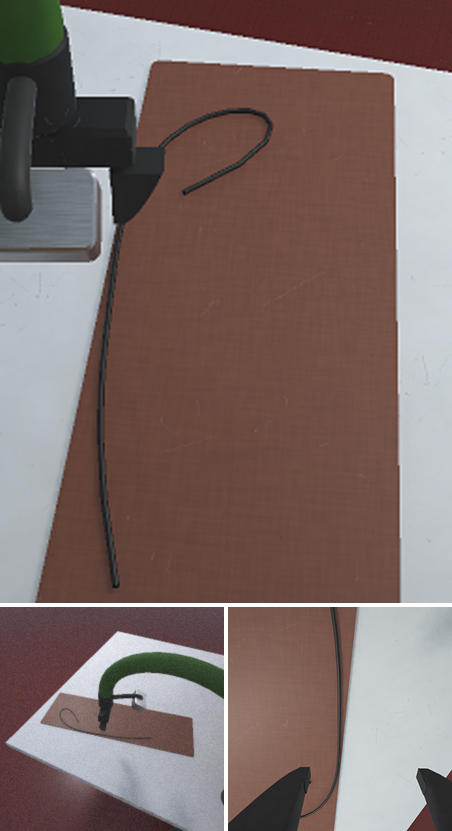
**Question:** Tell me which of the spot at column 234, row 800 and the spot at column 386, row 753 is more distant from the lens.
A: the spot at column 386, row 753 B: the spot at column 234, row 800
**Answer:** B: the spot at column 234, row 800

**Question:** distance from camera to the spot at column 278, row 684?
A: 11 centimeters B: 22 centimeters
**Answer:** B: 22 centimeters

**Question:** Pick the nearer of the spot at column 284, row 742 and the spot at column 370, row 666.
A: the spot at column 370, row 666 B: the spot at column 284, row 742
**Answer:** A: the spot at column 370, row 666

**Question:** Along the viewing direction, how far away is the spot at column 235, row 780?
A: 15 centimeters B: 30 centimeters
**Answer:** B: 30 centimeters

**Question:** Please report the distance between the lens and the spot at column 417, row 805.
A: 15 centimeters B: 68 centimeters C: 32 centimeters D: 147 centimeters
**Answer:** C: 32 centimeters

